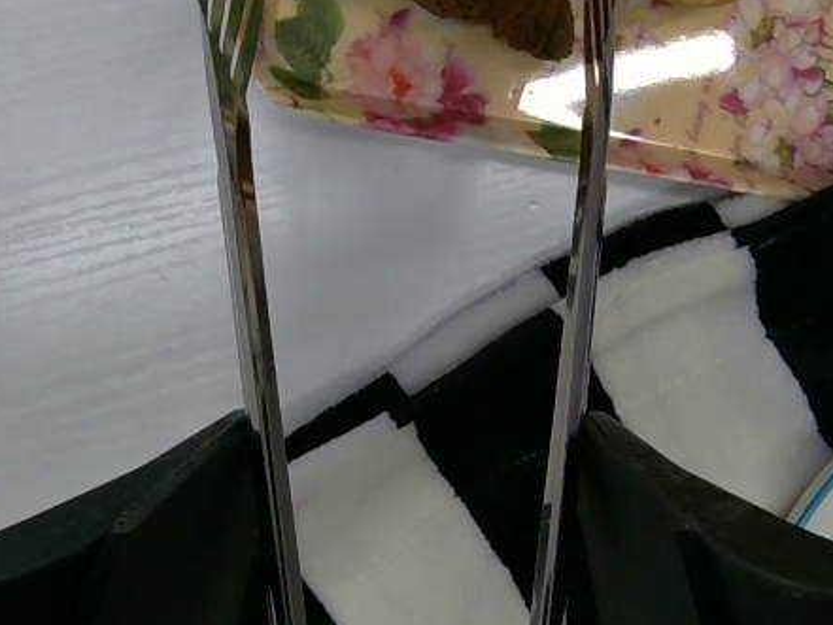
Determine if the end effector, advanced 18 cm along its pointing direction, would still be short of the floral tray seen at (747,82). no
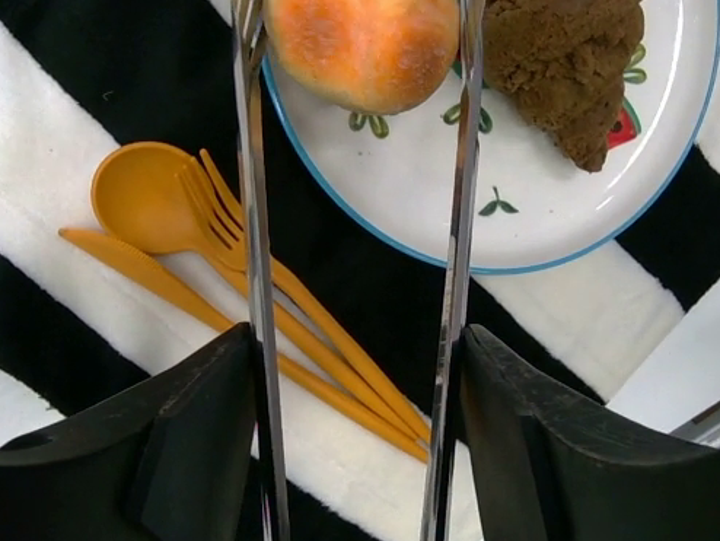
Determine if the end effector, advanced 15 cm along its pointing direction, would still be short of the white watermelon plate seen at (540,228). no
